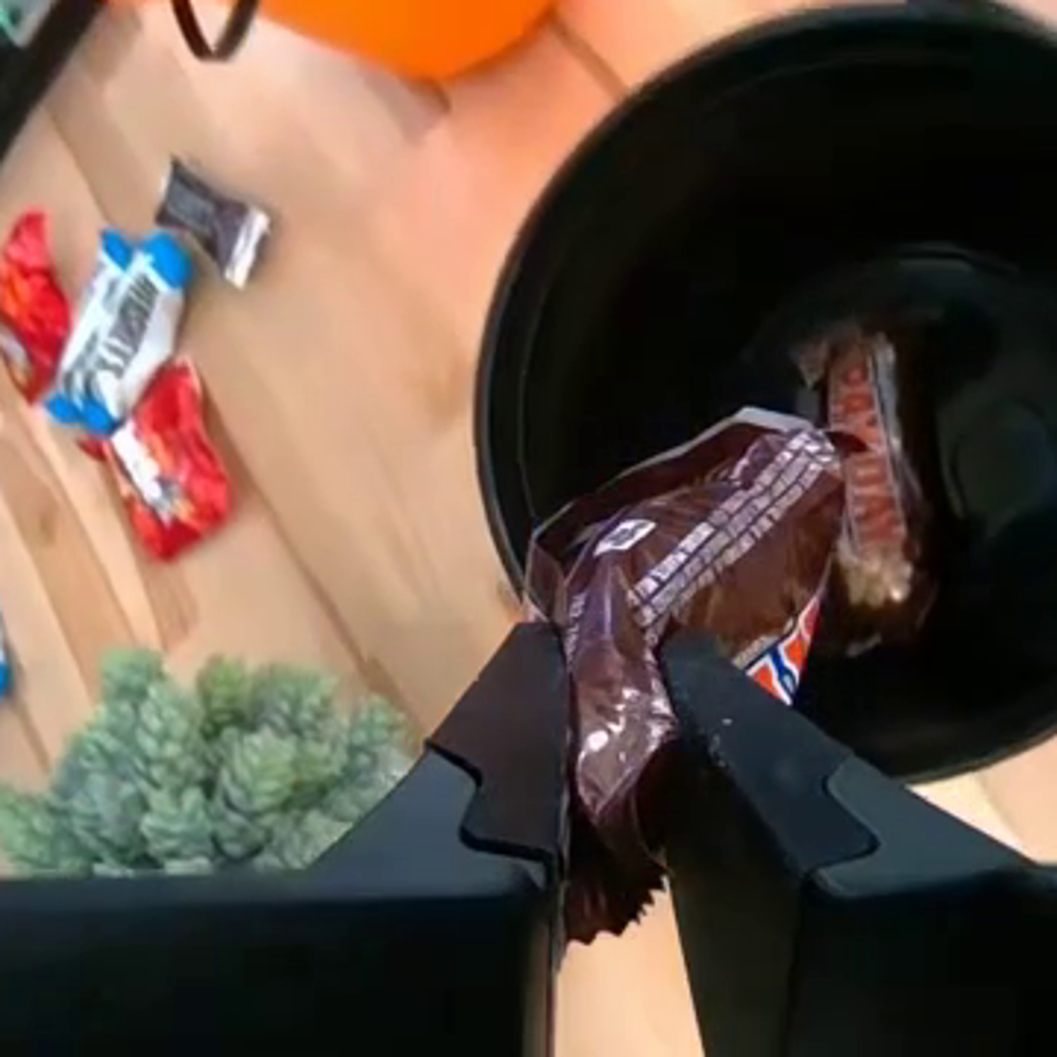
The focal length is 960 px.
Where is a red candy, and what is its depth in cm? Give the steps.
Position in the image: (30, 298)
Opposite edges: (9, 236), (49, 383)
Size in the image = √((49 - 9)² + (383 - 236)²) = 152 px
Physical size ≈ 7.3 cm
Depth = focal length × physical size / size in the image = 960 × 7.3 / 152 = 46.1 cm
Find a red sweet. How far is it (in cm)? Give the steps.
Position in the image: (168, 465)
Opposite edges: (145, 390), (193, 544)
Size in the image = √((193 - 145)² + (544 - 390)²) = 161 px
Physical size ≈ 7.4 cm
Depth = focal length × physical size / size in the image = 960 × 7.4 / 161 = 44.1 cm
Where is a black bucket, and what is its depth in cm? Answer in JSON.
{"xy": [896, 162], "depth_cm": 21.9}
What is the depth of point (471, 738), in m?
0.078
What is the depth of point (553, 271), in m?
0.214
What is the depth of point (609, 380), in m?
0.240
